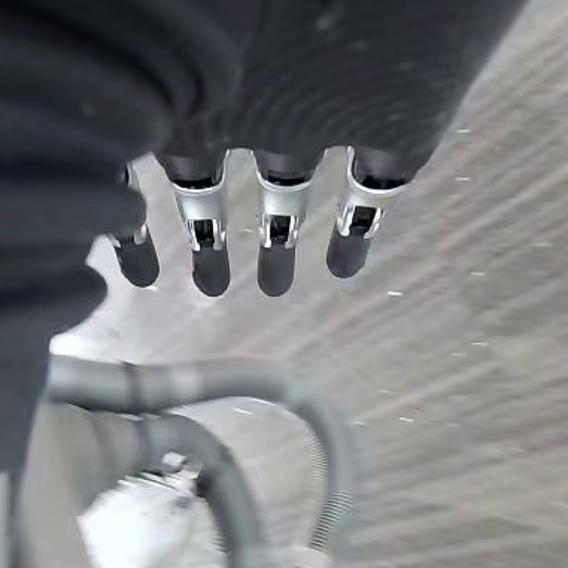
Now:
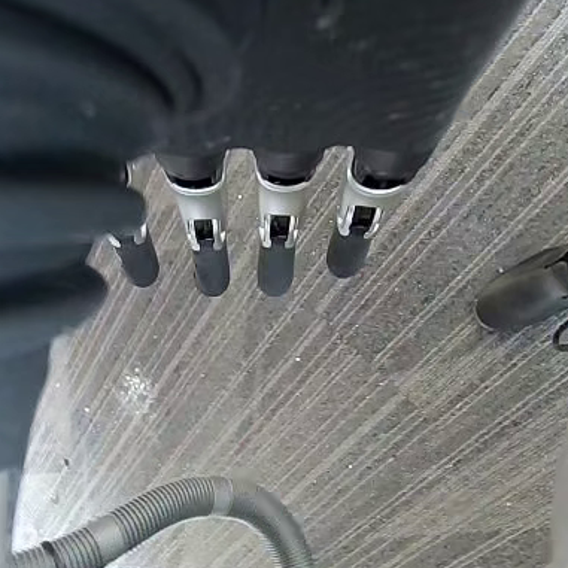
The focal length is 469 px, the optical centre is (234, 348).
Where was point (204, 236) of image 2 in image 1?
on the gripper
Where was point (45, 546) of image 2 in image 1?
[125, 366]
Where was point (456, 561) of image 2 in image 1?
[480, 543]
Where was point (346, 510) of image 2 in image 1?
[383, 460]
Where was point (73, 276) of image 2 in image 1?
on the gripper
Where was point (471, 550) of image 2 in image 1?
[501, 538]
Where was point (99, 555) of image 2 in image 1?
[170, 395]
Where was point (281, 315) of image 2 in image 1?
[396, 240]
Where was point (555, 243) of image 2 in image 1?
out of view
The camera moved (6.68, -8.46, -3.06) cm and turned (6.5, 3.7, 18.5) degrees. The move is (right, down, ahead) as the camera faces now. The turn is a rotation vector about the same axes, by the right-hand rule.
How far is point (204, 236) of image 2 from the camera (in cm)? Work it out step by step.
In image 1: it moves with the camera, so can't triangulate
Estimated depth ≈ 18.5 cm
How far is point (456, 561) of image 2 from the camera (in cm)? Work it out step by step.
In image 1: (480, 543)
Lens distortion: small
With the camera's turn undone = (480, 543) rotated by (-6.5, -3.7, -18.5) degrees = (510, 513)
Shift in x = 510 − 456 = 54 px
Pixels from centre = 510 − 234 = 276 px
Depth = (focal length × move right − pixels from centre × move ahead) / shift = (469 × 6.68 − 276 × (-3.06)) / 54 = (3132.92 − (-844.56)) / 54 = 3977.48 / 54 = 73.7 cm
